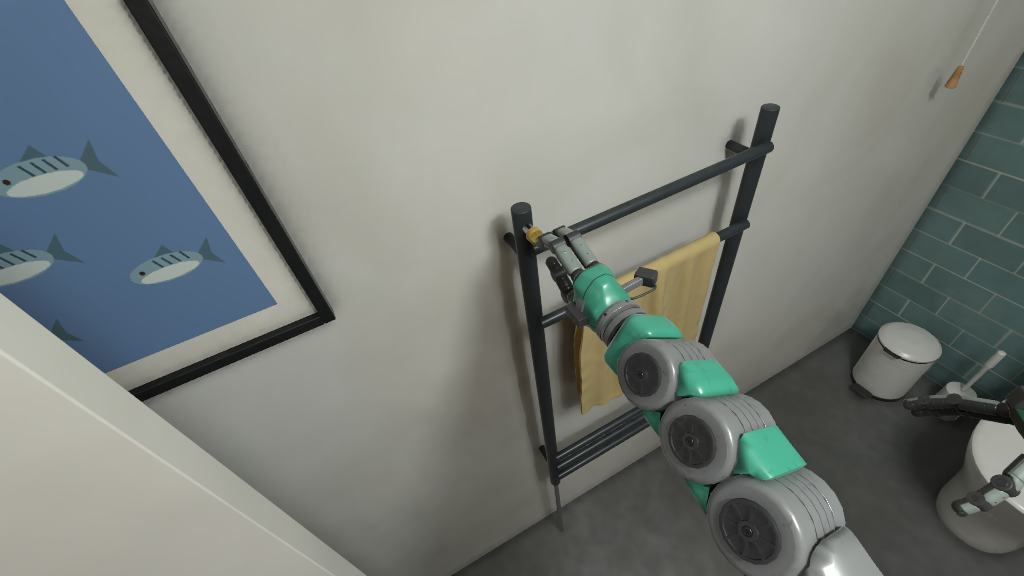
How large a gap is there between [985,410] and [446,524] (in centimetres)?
125.2

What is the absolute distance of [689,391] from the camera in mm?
408

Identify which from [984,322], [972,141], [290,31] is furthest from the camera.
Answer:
[984,322]

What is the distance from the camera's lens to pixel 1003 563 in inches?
56.97

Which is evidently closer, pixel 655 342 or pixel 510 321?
pixel 655 342

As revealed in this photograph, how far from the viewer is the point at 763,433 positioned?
15.19 inches

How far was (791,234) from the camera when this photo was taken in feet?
4.25

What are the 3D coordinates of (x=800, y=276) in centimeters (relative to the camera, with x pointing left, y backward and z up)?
(-97.8, -150.7, 3.9)

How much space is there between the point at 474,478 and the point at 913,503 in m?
1.60

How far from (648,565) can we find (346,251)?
154.7 cm

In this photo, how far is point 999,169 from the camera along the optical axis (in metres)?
1.46

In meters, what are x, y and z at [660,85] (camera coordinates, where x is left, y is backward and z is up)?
(-0.251, -0.752, 0.342)

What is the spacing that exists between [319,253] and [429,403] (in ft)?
1.48

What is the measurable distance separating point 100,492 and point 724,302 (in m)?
1.40

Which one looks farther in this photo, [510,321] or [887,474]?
[887,474]

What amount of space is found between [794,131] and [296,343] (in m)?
1.12

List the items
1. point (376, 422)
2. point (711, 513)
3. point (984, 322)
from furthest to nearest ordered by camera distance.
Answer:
point (984, 322)
point (376, 422)
point (711, 513)

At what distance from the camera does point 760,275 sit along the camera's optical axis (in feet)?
4.46

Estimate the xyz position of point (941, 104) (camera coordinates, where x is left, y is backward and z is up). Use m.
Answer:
(-1.217, -1.260, 0.520)

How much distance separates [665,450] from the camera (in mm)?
415

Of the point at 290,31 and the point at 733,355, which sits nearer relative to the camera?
the point at 290,31

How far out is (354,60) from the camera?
520 mm

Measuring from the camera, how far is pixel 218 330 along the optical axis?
0.62 metres
